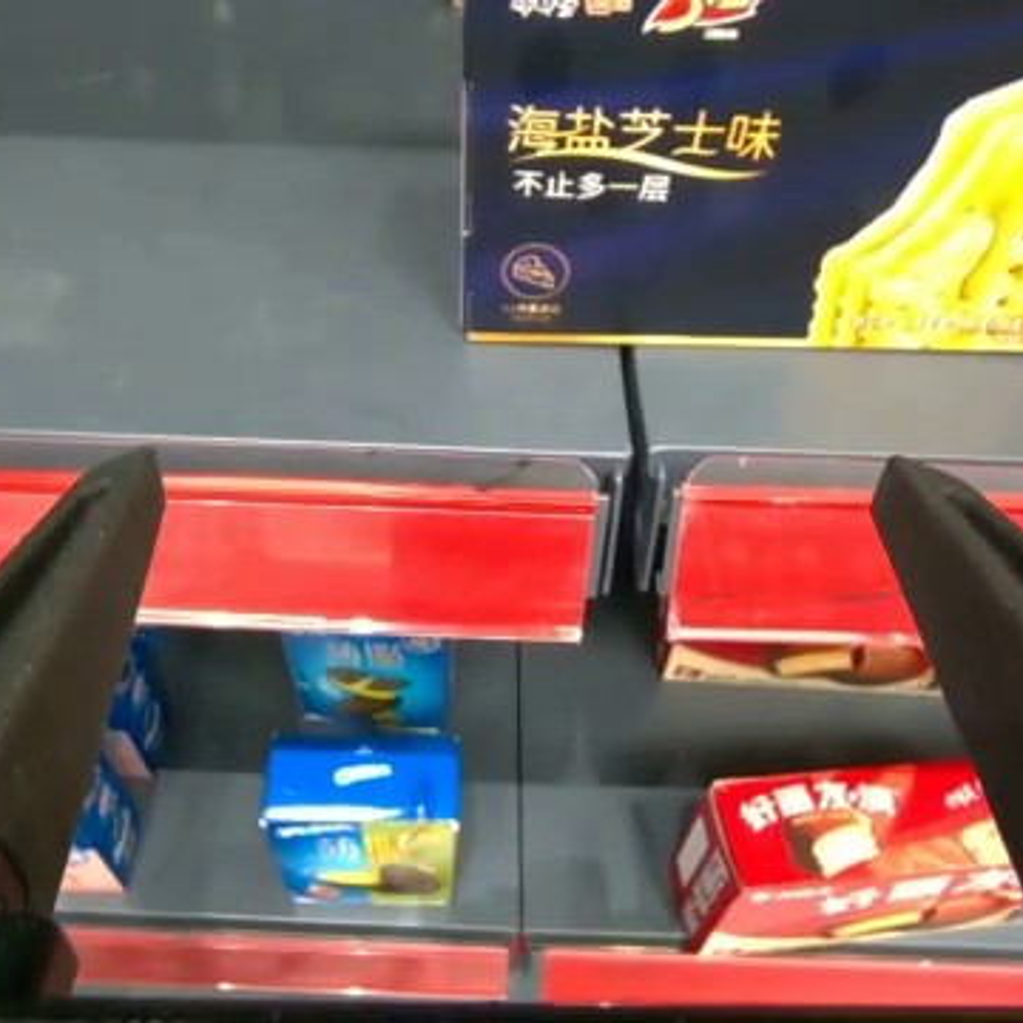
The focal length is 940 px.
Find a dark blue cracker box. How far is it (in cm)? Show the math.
Location: (106, 836)
Opposite edges: (92, 891), (122, 782)
Size in pixels = sqrt((122 - 92)^2 + (891 - 782)^2) = 113 px
True size ≈ 6.0 cm
Depth = focal length * true size / size in pixels = 940 * 6.0 / 113 = 49.9 cm
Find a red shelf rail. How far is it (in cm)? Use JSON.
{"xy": [436, 558], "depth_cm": 22.8}
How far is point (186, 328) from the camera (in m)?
0.253
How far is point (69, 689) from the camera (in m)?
0.094
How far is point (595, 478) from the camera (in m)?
0.222
